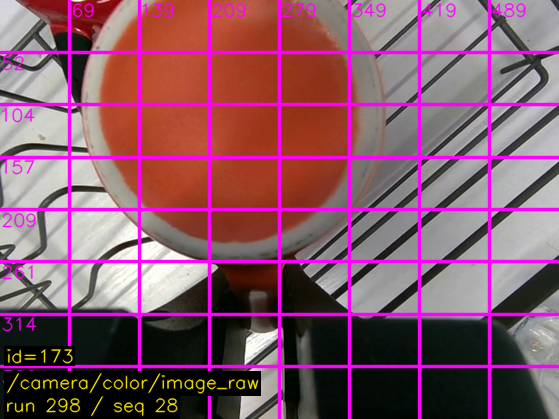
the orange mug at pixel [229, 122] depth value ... 7.2 centimetres
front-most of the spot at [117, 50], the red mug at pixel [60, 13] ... the spot at [117, 50]
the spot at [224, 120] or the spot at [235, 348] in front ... the spot at [224, 120]
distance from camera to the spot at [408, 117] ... 20.8 centimetres
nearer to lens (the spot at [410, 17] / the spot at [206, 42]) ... the spot at [206, 42]
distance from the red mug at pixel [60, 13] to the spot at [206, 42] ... 6.8 centimetres
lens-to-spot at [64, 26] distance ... 11.0 centimetres
